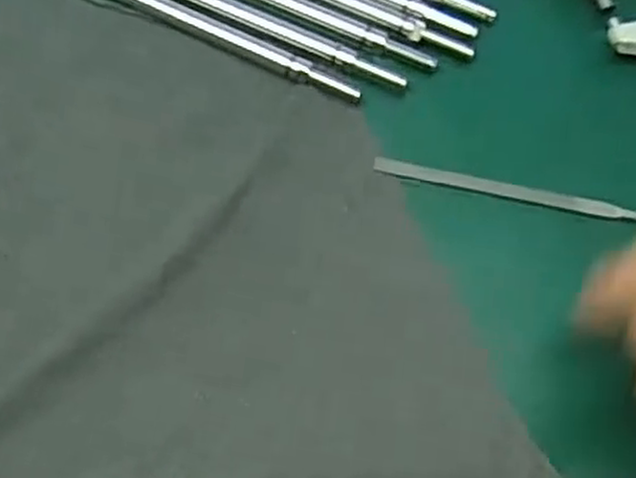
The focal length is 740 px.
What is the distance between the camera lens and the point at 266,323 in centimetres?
23.8

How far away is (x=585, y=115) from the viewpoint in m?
0.28

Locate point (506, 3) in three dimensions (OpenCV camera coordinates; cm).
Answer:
(6.8, -8.7, 28.7)

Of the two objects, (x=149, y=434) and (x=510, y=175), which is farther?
(x=510, y=175)

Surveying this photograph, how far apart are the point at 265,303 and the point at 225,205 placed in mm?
36

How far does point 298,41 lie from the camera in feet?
0.88

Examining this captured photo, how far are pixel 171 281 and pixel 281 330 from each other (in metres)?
0.04

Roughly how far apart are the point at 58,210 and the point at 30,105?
4.6 cm

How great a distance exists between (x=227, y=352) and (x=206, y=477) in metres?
0.04

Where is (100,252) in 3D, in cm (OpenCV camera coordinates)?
(-7.3, 0.4, 23.7)

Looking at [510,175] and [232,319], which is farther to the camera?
[510,175]

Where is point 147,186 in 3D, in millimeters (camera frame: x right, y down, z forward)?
(-59, -18, 247)

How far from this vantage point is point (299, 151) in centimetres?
25.9

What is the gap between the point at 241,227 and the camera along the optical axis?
0.25 metres

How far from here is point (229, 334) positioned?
235 mm

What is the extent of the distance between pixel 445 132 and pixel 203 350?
114 millimetres

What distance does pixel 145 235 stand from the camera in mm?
240

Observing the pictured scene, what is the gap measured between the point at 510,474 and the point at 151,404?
0.360 ft

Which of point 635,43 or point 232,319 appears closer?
point 232,319

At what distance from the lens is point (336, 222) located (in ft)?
0.82

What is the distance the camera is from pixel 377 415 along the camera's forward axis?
23.1 cm
